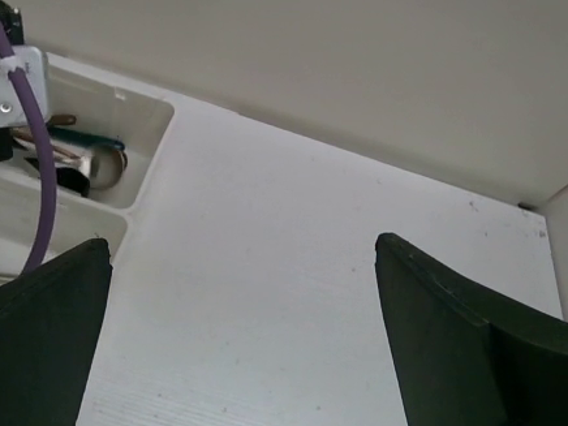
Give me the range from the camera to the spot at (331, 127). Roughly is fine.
0.65 meters
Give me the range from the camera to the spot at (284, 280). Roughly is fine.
0.54 meters
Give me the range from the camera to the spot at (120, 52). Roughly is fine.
0.60 meters
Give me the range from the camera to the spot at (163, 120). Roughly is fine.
0.52 meters
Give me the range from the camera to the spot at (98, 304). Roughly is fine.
0.14 meters
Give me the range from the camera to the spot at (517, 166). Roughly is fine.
0.66 meters
